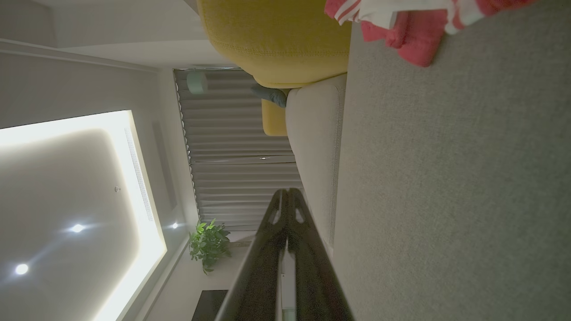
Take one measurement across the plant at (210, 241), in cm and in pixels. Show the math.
True size ≈ 69.4 cm
Opposite edges: (192, 257), (225, 230)
Apparent size = √((225 − 192)² + (257 − 230)²) = 43 px
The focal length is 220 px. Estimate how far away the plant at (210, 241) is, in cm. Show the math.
Distance from the camera = focal length × true size / apparent size = 220 × 69.4 / 43 = 355.1 cm
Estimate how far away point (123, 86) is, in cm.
267.7
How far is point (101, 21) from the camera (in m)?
1.579
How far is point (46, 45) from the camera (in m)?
1.515
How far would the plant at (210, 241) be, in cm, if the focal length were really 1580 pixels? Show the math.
Distance from the camera = focal length × true size / apparent size = 1580 × 69.4 / 43 = 2550.0 cm
